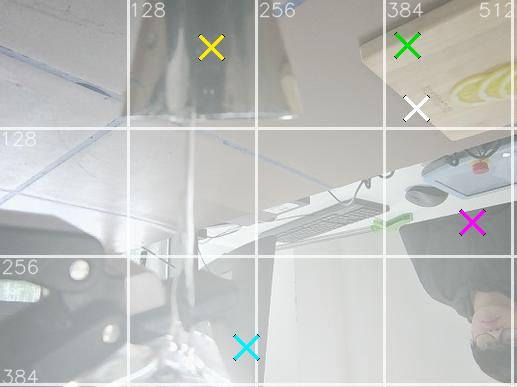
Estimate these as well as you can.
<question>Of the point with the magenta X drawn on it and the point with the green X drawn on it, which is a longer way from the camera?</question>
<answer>the point with the magenta X drawn on it</answer>
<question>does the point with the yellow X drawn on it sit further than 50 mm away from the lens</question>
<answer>yes</answer>
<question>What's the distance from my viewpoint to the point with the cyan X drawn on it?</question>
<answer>roughly 921 mm</answer>
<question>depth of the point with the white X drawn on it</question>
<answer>roughly 508 mm</answer>
